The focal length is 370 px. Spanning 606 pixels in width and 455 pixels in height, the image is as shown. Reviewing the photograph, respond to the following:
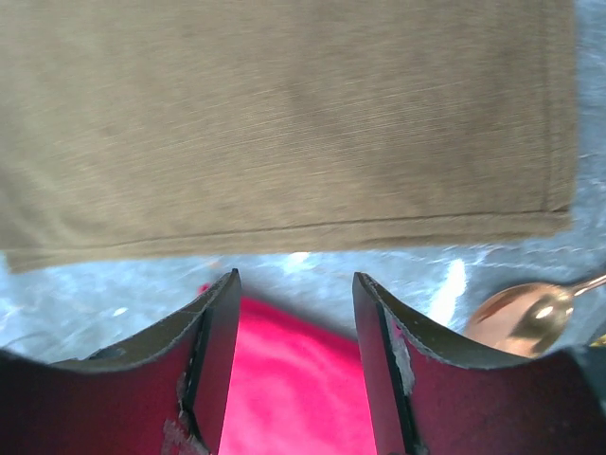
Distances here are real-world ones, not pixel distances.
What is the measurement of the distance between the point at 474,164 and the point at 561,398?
158 mm

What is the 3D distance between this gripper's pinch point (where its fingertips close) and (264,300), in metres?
0.118

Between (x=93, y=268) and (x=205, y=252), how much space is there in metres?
0.134

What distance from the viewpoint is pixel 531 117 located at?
0.528ft

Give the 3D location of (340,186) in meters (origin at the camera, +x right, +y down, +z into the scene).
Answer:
(0.022, -0.024, 0.208)

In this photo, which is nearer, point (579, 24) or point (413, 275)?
point (579, 24)

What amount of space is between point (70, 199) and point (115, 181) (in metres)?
0.060

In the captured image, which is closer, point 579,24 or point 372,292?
point 372,292

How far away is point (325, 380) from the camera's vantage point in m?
0.232

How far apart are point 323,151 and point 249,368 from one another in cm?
15.1

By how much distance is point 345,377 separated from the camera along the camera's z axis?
8.93 inches

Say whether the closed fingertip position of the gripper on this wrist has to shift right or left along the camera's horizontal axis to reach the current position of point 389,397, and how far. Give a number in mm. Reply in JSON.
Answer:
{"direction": "right", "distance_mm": 24}

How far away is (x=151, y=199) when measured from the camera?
0.879ft

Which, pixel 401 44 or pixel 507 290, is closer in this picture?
pixel 401 44

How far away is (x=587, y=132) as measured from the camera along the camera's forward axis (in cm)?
15.5

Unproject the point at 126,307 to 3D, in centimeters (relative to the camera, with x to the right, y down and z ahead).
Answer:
(-15.6, 7.1, 32.9)

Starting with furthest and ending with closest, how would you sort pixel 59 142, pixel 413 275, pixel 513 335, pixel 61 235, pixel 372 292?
pixel 61 235, pixel 59 142, pixel 413 275, pixel 513 335, pixel 372 292

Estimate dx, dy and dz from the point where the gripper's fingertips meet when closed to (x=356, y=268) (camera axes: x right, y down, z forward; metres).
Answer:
(0.035, 0.003, 0.074)

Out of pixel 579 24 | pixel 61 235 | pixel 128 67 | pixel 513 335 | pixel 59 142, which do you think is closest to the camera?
pixel 579 24

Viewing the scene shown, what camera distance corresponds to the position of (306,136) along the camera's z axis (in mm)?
205

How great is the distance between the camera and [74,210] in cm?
30.6

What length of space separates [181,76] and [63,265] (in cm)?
23.1

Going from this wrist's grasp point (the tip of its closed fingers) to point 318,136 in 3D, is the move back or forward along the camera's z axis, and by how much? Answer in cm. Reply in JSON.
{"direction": "forward", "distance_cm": 5.3}

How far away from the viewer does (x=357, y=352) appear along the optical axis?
0.233 m

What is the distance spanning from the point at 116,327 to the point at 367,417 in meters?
0.247

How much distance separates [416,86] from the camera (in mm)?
174

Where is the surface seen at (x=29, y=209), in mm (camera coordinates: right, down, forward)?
(-245, -18, 331)
